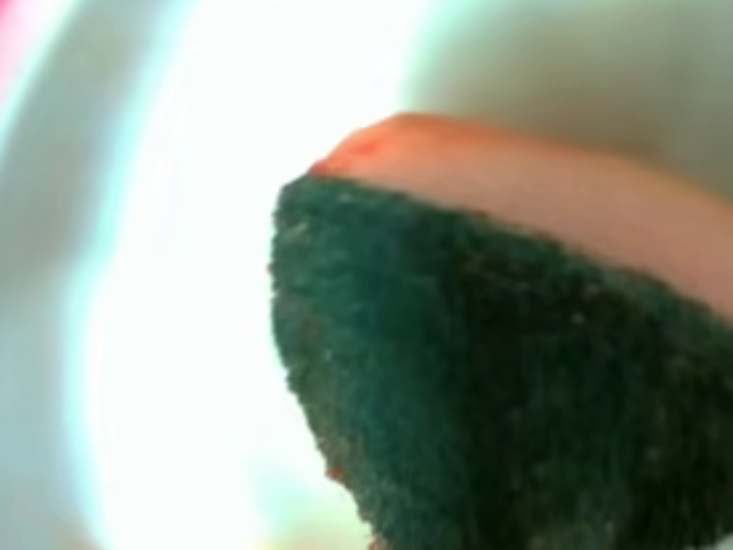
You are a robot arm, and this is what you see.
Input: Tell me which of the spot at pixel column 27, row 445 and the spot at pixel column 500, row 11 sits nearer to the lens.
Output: spot at pixel column 500, row 11
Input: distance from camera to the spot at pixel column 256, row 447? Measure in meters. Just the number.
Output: 0.114
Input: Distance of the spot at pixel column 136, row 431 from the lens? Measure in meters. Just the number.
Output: 0.113
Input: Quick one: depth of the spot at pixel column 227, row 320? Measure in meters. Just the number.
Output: 0.106
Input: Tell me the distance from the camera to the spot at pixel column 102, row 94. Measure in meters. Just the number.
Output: 0.092
